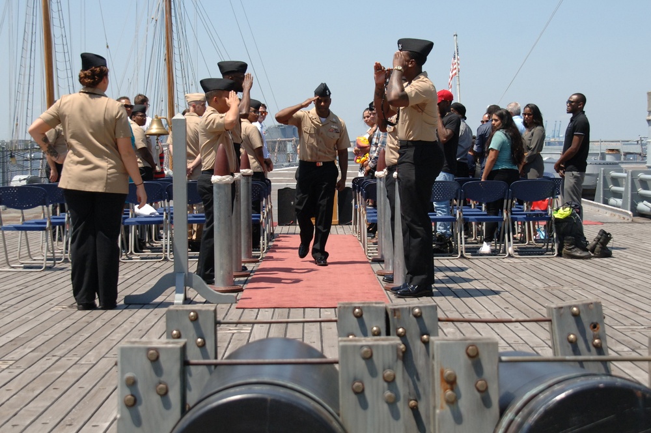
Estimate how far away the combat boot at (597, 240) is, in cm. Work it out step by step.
Edge pixels: (604, 230), (589, 251)
True size: about 35.0 cm
Apparent size = sqrt((604 - 589)^2 + (251 - 230)^2) = 26 px
Focal length: about 760 px
Distance = focal length * true size / apparent size = 760 * 35.0 / 26 = 1023.1 cm
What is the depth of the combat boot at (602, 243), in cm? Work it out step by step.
Edge pixels: (601, 229), (601, 258)
True size: about 39.2 cm
Apparent size = 258 - 229 = 29 px
Distance = focal length * true size / apparent size = 760 * 39.2 / 29 = 1027.3 cm
